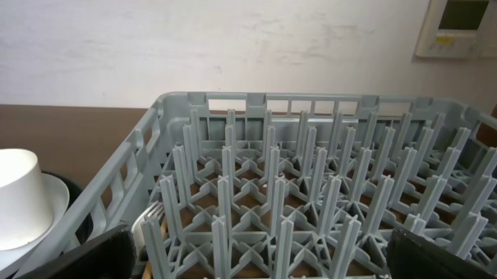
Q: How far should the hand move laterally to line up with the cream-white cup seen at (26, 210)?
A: The arm's lateral step to align the jaws with the cream-white cup seen at (26, 210) is 221mm left.
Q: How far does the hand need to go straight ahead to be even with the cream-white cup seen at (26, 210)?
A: Counting only the direction the gripper points, the cream-white cup seen at (26, 210) is ahead of the jaw tips by 126mm.
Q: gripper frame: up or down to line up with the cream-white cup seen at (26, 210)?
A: To aim directly at the cream-white cup seen at (26, 210), the end effector must shift, in its own frame, down.
